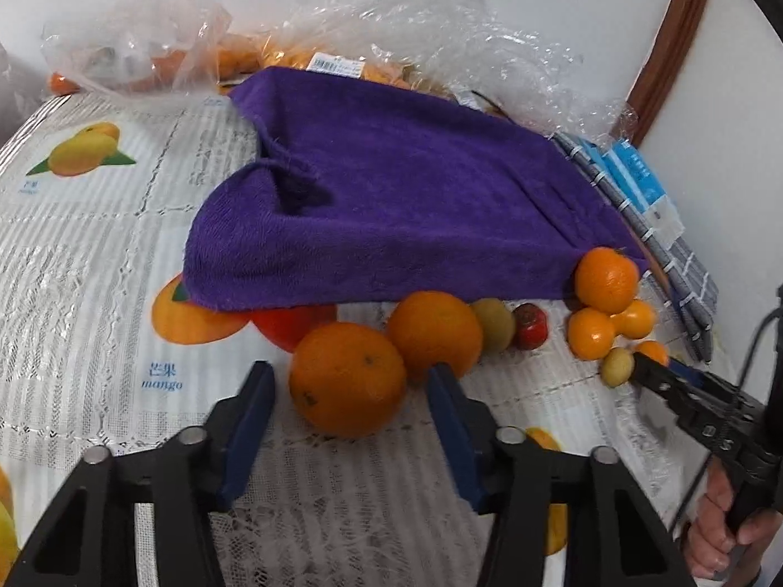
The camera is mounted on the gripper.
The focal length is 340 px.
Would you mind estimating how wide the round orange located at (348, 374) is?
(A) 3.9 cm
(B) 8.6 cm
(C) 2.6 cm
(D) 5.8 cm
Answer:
A
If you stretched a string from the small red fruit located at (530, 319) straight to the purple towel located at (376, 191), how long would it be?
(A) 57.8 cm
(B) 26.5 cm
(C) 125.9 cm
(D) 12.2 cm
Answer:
D
